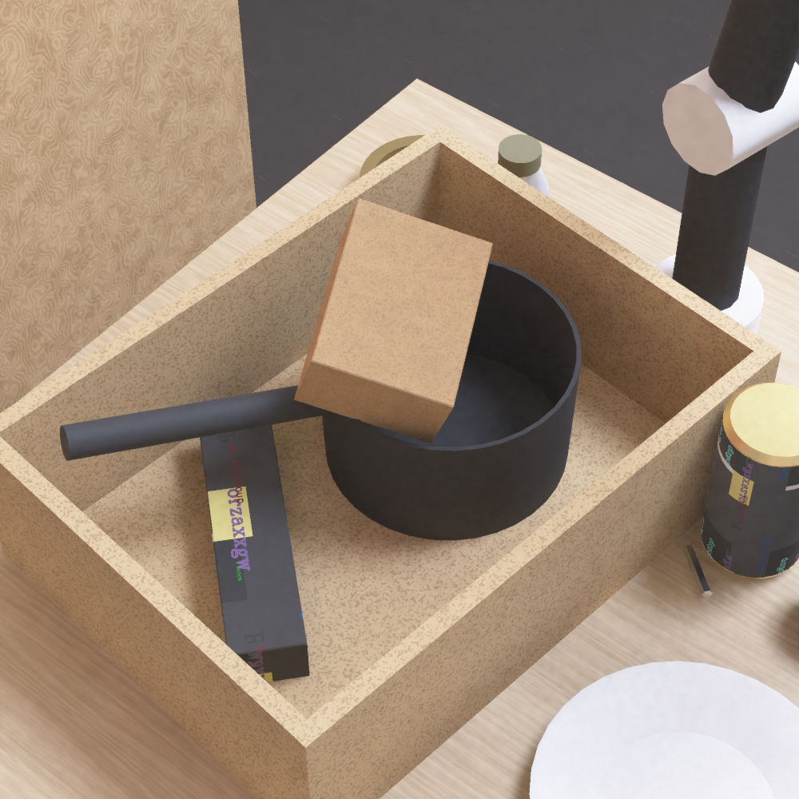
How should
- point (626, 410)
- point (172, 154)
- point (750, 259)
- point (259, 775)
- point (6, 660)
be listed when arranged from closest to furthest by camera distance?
point (259, 775) → point (6, 660) → point (626, 410) → point (750, 259) → point (172, 154)

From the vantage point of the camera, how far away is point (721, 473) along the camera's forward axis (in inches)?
44.21

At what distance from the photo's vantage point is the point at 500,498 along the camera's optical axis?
45.96 inches

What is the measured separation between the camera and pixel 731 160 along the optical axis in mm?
1146

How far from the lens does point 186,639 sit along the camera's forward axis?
3.308 feet

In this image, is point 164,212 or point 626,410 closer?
point 626,410

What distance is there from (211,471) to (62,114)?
450 millimetres

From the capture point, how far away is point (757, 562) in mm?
1156

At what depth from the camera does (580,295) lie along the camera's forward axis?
49.12 inches

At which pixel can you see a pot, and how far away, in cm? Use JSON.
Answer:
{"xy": [415, 478], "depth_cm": 114.5}

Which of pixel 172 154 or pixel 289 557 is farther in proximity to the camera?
pixel 172 154

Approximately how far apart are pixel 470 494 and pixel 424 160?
10.02 inches

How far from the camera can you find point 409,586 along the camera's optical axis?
3.835ft

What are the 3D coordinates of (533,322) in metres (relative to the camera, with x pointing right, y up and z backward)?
(0.090, 0.052, -1.237)

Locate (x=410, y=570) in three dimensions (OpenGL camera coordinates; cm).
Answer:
(0.7, -11.0, -117.7)

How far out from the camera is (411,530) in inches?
46.85

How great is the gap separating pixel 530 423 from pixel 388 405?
0.17 meters

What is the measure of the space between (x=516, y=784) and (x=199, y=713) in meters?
0.19

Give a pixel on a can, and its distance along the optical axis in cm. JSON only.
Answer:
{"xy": [755, 483], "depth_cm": 110.1}
